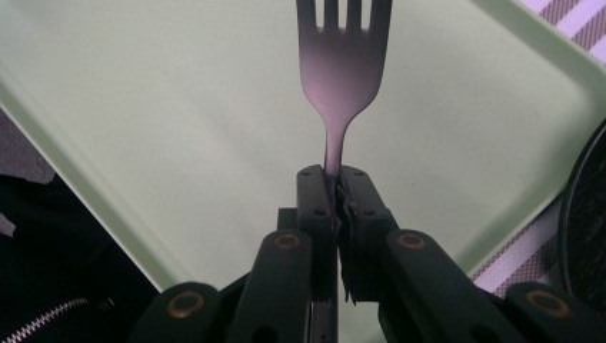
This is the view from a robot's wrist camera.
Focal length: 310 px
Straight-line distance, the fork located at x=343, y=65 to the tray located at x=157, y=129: 16.5 cm.
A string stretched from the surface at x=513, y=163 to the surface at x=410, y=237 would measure 14.3 cm.
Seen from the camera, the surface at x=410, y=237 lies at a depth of 7.2 cm.
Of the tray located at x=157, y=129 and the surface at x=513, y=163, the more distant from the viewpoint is the tray located at x=157, y=129.
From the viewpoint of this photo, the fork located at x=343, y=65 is 9.4 cm away.
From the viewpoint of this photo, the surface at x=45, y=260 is 24.5 cm away.
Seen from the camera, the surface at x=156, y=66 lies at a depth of 21.7 cm.
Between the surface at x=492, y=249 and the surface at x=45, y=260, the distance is 31.9 cm.
